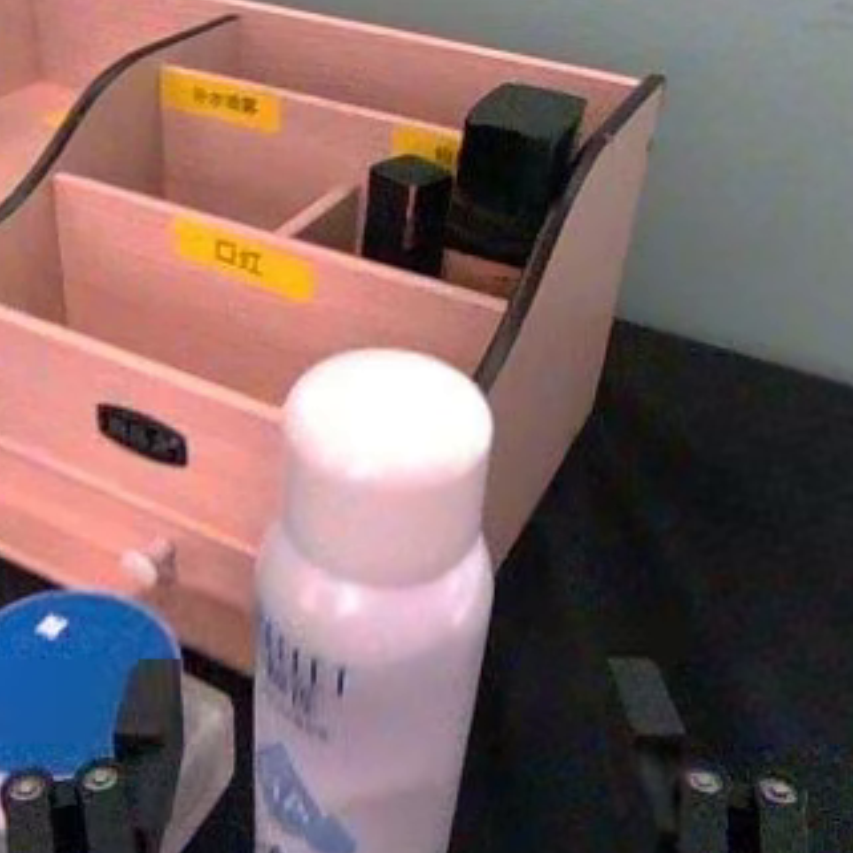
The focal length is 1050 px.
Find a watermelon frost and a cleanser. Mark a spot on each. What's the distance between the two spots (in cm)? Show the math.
Watermelon frost: pixel (46, 716), depth ~ 22.6 cm
Cleanser: pixel (365, 631), depth ~ 17.4 cm
Gap in the image plane ~ 7.5 cm
Depth gap = 22.6 - 17.4 = 5.2 cm
Distance = sqrt(gap in the image plane**2 + depth gap**2) = sqrt(7.5**2 + 5.2**2) = 9.1 cm
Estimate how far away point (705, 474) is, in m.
0.387
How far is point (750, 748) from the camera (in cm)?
28.8
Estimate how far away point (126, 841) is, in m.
0.127
